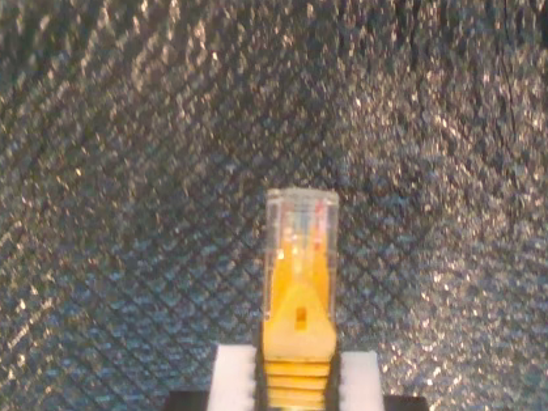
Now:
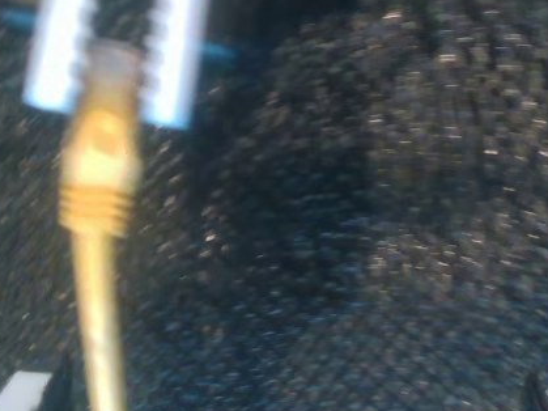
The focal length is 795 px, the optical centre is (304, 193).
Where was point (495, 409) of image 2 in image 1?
[540, 351]
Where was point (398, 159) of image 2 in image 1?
[459, 82]
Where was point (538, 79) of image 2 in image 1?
out of view
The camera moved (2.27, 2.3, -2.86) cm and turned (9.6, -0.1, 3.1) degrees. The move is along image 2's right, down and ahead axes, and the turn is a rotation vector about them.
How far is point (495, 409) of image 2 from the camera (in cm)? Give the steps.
Match in image 1: (540, 351)
Lens distortion: small
Corrected for the turn = (540, 351) rotated by (-9.6, 0.1, -3.1) degrees = (565, 482)
Disparity in y = 482 - 409 = 73 px
Pixels from centre = 482 - 193 = 289 px
Depth = (focal length × move down - pixels from centre × move ahead) / disparity = (795 × 2.3 - 289 × (-2.86)) / 73 = (1828.5 - (-826.54)) / 73 = 2655.04 / 73 = 36.4 cm
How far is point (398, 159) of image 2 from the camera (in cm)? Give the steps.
Match in image 1: (459, 82)
Lens distortion: small
Corrected for the turn = (459, 82) rotated by (-9.6, 0.1, -3.1) degrees = (456, 208)
Disparity in x = 456 - 398 = 58 px
Pixels from centre = 456 - 304 = 152 px
Depth = (focal length × move right - pixels from centre × move ahead) / disparity = (795 × 2.27 - 152 × (-2.86)) / 58 = (1804.65 - (-434.72)) / 58 = 2239.37 / 58 = 38.6 cm
